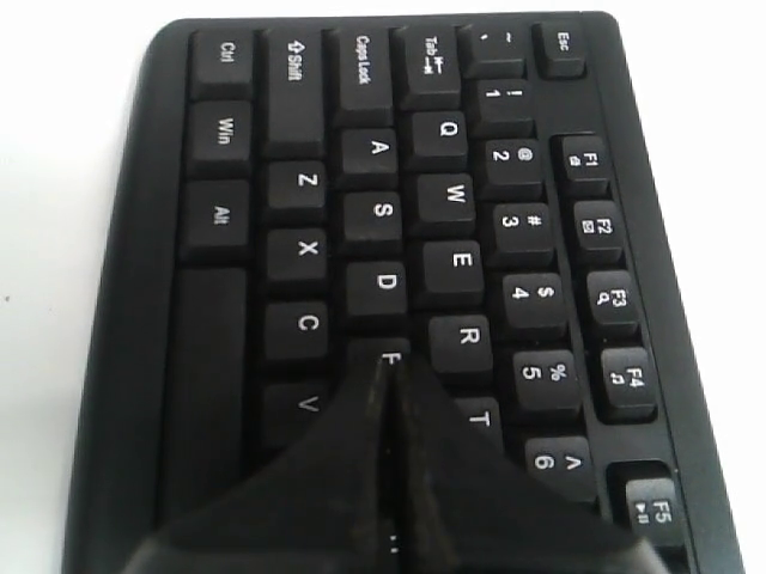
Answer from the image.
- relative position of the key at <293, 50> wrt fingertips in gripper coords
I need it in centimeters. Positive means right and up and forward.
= (-2.5, 7.1, 7.5)
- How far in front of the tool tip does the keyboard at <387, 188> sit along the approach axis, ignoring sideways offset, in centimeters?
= 5.1
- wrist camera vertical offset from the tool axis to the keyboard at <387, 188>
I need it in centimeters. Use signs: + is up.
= 3.8
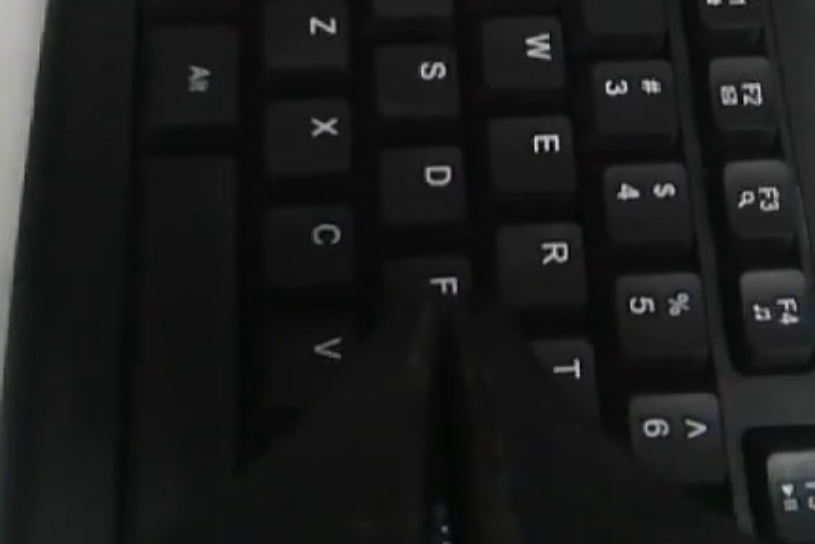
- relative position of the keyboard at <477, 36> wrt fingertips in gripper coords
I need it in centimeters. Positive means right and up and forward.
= (0.7, 3.4, 6.1)
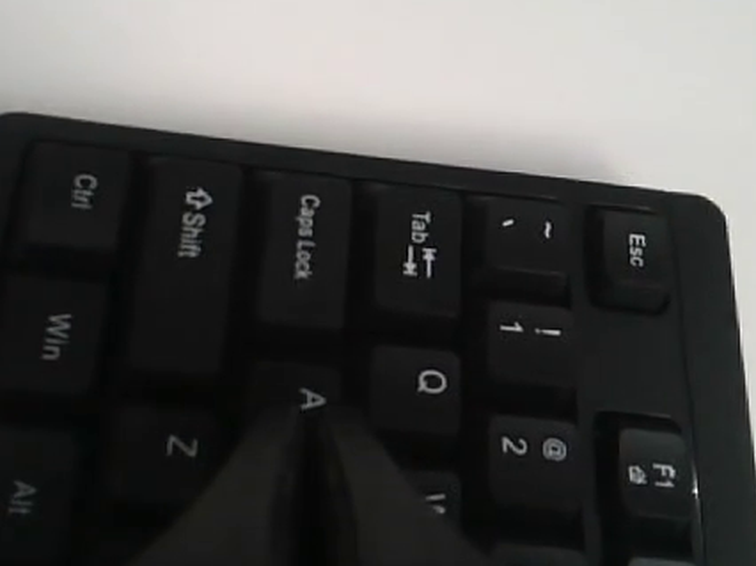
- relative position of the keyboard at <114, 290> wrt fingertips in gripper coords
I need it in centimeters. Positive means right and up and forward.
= (-3.1, 2.1, 3.0)
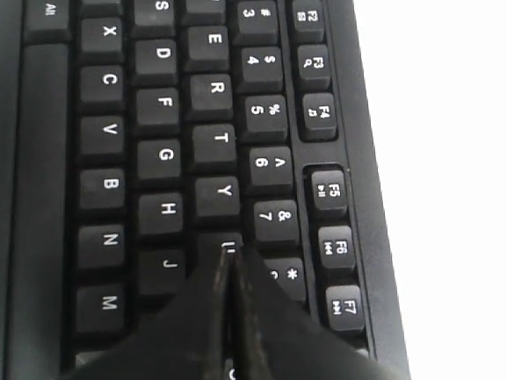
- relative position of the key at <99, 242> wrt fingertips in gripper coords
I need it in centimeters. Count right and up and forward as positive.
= (-4.2, 0.6, 2.4)
